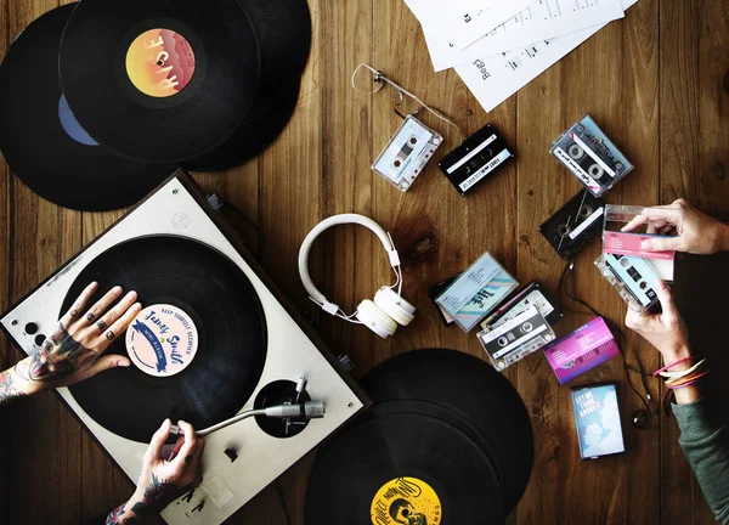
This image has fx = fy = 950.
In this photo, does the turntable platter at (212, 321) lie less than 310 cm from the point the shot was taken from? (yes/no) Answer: yes
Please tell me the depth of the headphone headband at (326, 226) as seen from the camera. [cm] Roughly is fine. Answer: 139 cm
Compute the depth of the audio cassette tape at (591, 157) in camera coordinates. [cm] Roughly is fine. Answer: 141 cm
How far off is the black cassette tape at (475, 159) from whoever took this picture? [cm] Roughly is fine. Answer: 143 cm
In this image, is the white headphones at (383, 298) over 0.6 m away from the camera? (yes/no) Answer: yes
